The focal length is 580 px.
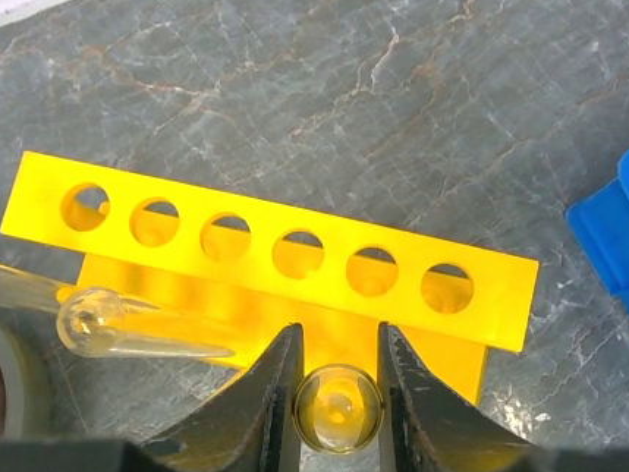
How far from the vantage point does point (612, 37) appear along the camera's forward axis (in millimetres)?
349

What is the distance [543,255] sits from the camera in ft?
1.057

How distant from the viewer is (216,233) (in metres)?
0.253

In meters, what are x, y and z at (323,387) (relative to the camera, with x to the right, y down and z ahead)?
(0.002, 0.032, 0.119)

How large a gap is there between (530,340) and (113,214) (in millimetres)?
225

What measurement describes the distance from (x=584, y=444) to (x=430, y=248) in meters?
0.159

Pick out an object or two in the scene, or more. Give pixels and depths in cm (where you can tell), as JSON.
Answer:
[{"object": "thin clear tube", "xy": [340, 409]}, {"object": "yellow test-tube rack", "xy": [267, 230], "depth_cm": 24.5}]

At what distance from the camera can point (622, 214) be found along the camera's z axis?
266 millimetres

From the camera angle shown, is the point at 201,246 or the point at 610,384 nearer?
the point at 201,246

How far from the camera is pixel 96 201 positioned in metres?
0.270

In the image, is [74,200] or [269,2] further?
[269,2]

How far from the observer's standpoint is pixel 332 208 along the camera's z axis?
339 millimetres

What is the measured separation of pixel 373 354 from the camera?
0.992 ft

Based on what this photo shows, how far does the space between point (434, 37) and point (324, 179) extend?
114 mm

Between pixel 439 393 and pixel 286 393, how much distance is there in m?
0.028

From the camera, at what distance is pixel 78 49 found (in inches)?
14.85

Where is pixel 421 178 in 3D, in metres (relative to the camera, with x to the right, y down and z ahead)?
(0.063, -0.034, 0.339)

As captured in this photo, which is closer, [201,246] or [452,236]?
[201,246]
